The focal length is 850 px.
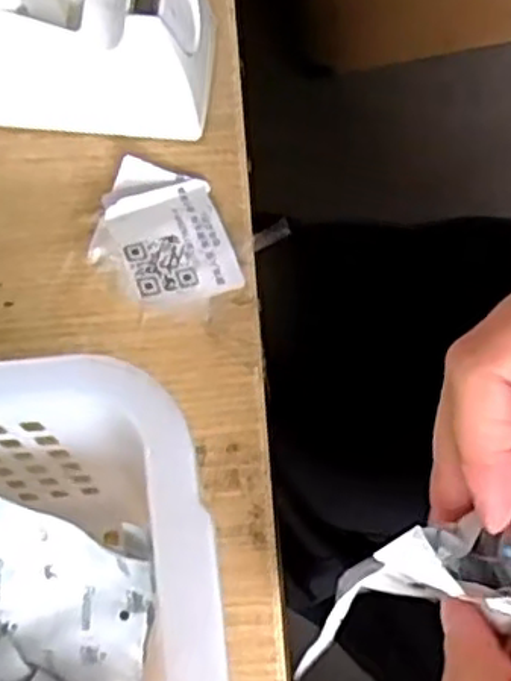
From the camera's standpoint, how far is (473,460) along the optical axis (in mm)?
214

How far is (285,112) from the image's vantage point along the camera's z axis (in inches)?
45.15

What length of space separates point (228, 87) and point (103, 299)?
101 mm

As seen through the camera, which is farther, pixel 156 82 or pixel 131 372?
pixel 156 82

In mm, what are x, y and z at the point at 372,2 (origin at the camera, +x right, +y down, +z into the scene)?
(161, -454, 1184)

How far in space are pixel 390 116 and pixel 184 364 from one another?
3.248ft

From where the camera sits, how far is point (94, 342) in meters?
0.333

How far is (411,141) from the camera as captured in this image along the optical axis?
1219 mm

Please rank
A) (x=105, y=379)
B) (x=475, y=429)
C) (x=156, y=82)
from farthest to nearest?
(x=156, y=82) → (x=105, y=379) → (x=475, y=429)

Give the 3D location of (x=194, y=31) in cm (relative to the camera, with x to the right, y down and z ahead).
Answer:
(-2.1, -11.2, 32.7)

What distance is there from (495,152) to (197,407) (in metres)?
1.051

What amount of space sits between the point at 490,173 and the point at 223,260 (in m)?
0.985

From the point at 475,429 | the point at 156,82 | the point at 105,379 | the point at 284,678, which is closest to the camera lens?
the point at 475,429

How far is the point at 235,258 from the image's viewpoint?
1.073ft

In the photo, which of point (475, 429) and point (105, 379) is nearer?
point (475, 429)

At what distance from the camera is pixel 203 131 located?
0.350 metres

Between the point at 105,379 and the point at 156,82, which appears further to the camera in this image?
the point at 156,82

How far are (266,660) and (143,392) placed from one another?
122 mm

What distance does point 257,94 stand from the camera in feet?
3.750

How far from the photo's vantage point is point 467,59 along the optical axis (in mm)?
1354

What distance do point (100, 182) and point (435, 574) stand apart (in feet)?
0.694

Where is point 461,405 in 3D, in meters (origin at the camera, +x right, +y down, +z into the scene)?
(0.053, 0.017, 0.212)

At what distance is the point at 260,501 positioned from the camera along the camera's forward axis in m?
0.312
